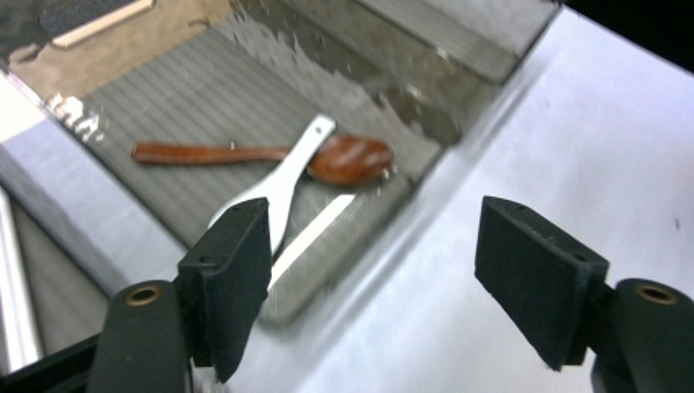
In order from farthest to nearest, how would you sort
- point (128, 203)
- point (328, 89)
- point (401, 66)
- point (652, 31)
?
point (652, 31) > point (401, 66) > point (328, 89) > point (128, 203)

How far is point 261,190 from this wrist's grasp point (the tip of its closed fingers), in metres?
0.141

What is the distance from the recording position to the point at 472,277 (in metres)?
0.246

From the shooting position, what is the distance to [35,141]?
24.9 centimetres

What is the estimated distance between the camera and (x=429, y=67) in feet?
1.104

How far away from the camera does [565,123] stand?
1.066 feet

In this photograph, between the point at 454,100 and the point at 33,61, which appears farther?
the point at 454,100

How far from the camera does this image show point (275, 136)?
0.277 m

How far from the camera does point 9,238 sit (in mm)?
214

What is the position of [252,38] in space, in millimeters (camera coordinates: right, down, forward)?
(-85, -144, 322)

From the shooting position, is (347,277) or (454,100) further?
(454,100)

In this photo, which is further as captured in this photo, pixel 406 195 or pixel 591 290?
pixel 406 195

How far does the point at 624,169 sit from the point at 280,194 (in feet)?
0.973

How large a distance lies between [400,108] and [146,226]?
0.215m

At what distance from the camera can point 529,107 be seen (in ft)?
1.079

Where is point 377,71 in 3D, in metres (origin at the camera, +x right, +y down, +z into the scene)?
(0.028, -0.115, 0.326)

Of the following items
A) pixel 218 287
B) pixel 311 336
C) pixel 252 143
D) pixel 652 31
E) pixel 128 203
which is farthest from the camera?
pixel 652 31

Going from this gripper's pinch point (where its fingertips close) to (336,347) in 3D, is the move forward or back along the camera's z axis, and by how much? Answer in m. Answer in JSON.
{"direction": "forward", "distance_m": 0.101}

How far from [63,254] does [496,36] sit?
40.8 cm

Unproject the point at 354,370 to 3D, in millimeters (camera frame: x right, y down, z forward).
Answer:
(4, 103, 210)

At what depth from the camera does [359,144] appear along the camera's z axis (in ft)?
0.841

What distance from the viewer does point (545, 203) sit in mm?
282

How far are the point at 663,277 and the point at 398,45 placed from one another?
29.2 cm

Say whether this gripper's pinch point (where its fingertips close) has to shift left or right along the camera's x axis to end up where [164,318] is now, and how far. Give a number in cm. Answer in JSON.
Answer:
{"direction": "left", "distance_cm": 4.0}

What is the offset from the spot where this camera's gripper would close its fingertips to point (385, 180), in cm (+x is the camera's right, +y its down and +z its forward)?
(2.0, -2.0, 15.8)

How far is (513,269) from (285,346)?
0.164 metres

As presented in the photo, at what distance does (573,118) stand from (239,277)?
0.357m
